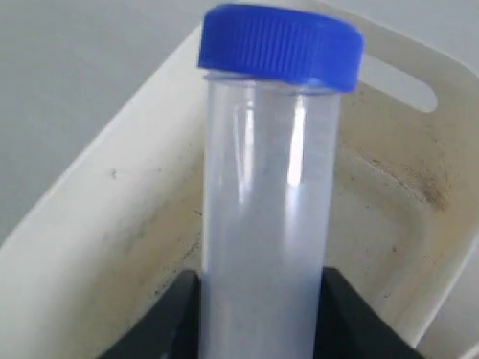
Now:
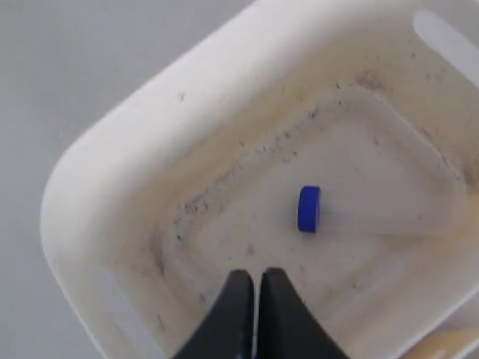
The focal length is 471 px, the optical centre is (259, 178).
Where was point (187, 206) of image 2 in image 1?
[157, 291]
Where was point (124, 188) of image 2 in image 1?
[75, 281]
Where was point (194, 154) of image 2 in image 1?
[149, 233]
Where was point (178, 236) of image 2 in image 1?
hidden
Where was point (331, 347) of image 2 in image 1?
on the gripper
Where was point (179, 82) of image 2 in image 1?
[105, 160]
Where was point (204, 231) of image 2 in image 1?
hidden
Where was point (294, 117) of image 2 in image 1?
hidden
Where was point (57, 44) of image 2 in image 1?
[12, 163]
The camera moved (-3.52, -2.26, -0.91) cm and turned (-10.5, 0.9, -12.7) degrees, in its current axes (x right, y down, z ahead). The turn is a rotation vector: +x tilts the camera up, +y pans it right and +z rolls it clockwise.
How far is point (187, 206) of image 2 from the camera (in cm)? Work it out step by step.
Match in image 1: (157, 291)
Lens distortion: small
Corrected for the turn = (157, 291) rotated by (10.5, -0.9, 12.7) degrees = (139, 178)
Disparity in x = 139 - 187 = -48 px
Pixels from centre = 139 - 259 = -120 px
Depth = (focal length × move right - pixels from centre × move ahead) / disparity = (471 × (-3.52) - (-120) × (-0.91)) / (-48) = (-1657.92 - 109.2) / (-48) = -1767.12 / (-48) = 36.8 cm
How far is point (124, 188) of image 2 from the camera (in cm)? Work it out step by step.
Match in image 1: (75, 281)
Lens distortion: small
Corrected for the turn = (75, 281) rotated by (10.5, -0.9, 12.7) degrees = (61, 151)
Disparity in x = 61 - 124 = -63 px
Pixels from centre = 61 - 259 = -198 px
Depth = (focal length × move right - pixels from centre × move ahead) / disparity = (471 × (-3.52) - (-198) × (-0.91)) / (-63) = (-1657.92 - 180.18) / (-63) = -1838.1 / (-63) = 29.2 cm
